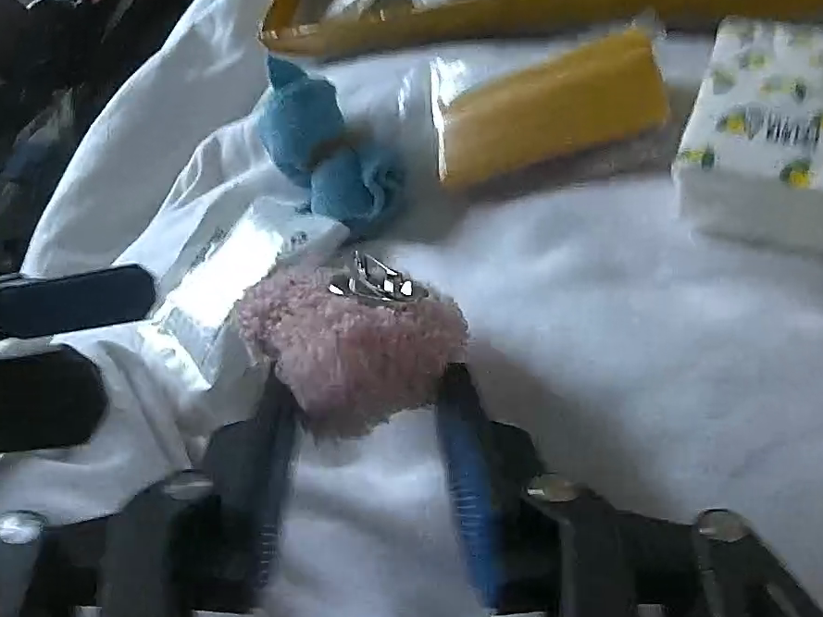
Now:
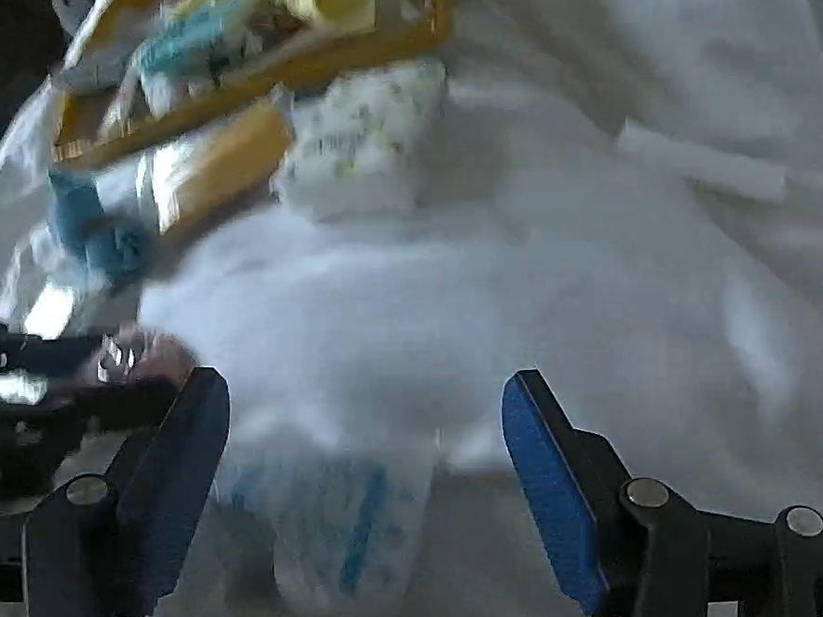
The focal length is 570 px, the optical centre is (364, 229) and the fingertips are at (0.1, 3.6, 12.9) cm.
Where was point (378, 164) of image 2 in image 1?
out of view
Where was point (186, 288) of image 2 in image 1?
[487, 280]
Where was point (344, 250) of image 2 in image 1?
[747, 291]
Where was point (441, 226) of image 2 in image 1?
out of view
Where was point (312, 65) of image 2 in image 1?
out of view
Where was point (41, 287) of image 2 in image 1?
[233, 208]
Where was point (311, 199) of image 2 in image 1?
[724, 202]
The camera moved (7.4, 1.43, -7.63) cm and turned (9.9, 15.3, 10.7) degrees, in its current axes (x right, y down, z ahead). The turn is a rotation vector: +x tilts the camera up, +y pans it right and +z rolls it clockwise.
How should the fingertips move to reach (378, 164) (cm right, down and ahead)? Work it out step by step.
Match in image 1: out of view, so can't triangulate
Estimated depth ≈ 19.9 cm
Right of the camera = (x - centre x) × depth / focal length = (378 - 364) × 19.9 / 570 = 0.5 cm
Down from the camera = (y - centre y) × depth / focal length = (164 - 229) × 19.9 / 570 = -2.3 cm
From the fingertips = (right, down, depth) - fingertips = (0.5, -2.3, 19.9) - (0.1, 3.6, 12.9) = (0.4, -5.9, 7.0) cm
Between the fingers? no
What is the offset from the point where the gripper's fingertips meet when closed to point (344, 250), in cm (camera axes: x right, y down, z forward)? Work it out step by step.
Match in image 1: (747, 291)
Lens distortion: too large to triangulate
Estimated depth ≈ 21.2 cm
Right of the camera = (x - centre x) × depth / focal length = (344 - 364) × 21.2 / 570 = -0.7 cm
Down from the camera = (y - centre y) × depth / focal length = (250 - 229) × 21.2 / 570 = 0.8 cm
From the fingertips = (right, down, depth) - fingertips = (-0.7, 0.8, 21.2) - (0.1, 3.6, 12.9) = (-0.8, -2.8, 8.3) cm
Between the fingers? no
